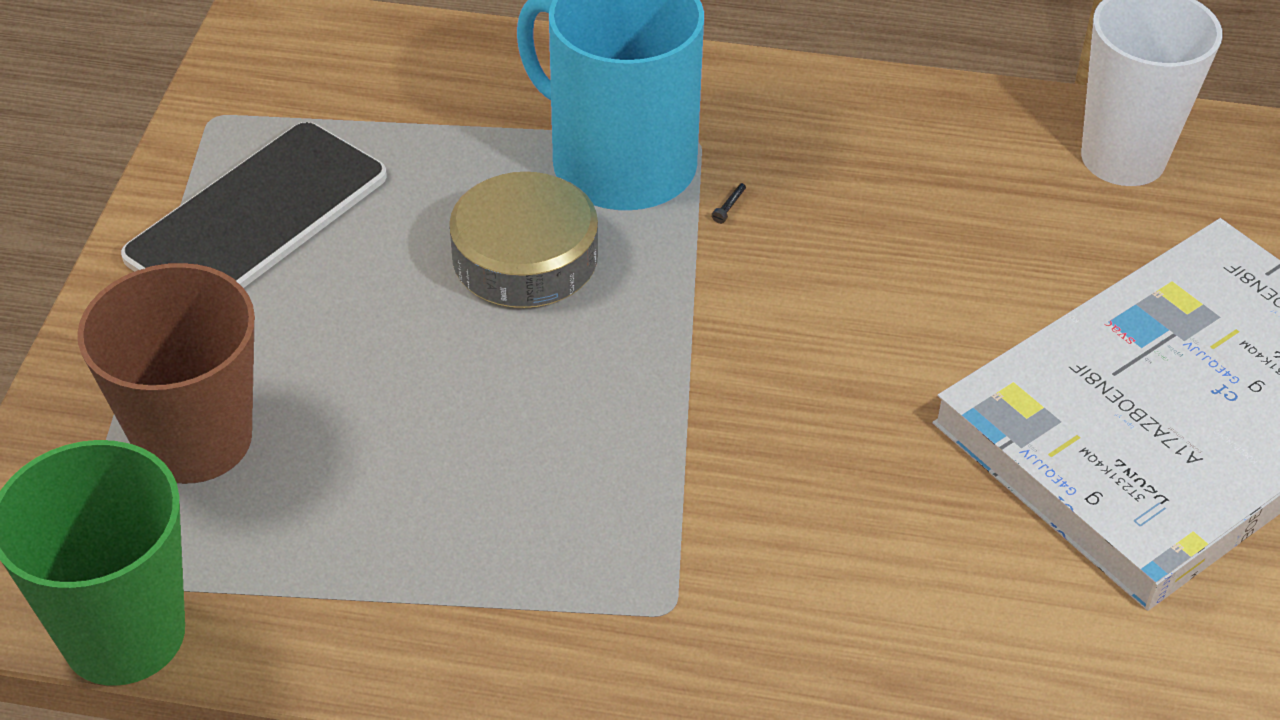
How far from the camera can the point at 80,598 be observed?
34.02 inches

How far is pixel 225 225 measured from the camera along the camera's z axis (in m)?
1.14

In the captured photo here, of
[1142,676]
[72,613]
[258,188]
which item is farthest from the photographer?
[258,188]

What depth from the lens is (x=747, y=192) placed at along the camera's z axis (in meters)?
1.18

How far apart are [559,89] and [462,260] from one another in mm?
117

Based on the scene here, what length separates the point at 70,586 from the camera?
2.808ft

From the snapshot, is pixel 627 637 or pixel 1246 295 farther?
pixel 1246 295

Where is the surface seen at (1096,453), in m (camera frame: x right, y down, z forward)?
(0.238, 0.049, 1.013)

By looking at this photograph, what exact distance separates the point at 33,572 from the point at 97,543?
40 mm

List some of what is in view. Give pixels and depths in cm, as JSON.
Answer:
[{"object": "cup", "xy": [1141, 91], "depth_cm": 112.4}]

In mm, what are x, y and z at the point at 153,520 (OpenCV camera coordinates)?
(-234, 77, 934)

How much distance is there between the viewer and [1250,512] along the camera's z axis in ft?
3.24

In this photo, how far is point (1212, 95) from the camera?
232.6 cm

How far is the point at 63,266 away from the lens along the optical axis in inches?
82.93

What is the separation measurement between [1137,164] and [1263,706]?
0.37 meters

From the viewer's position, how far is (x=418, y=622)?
0.96m

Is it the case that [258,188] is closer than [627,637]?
No

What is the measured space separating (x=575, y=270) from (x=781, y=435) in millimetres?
154
